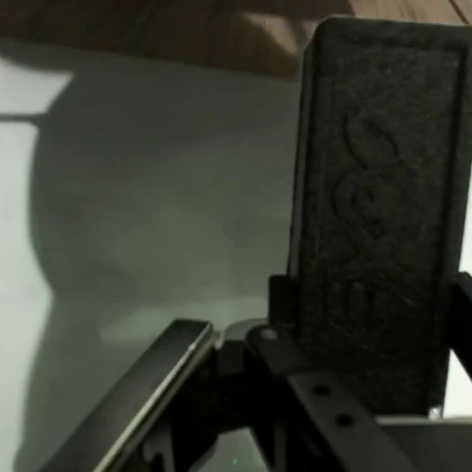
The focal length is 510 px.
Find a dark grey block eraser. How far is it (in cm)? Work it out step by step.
Location: (388, 176)
Edges: (292, 206), (464, 225)
Size in pixels = √((464 − 292)² + (225 − 206)²) = 173 px
True size ≈ 5.0 cm
Depth = focal length × true size ÷ size in pixels = 510 × 5.0 ÷ 173 = 14.7 cm
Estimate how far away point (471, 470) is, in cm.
8.4
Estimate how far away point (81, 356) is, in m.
0.264
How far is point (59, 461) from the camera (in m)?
0.083
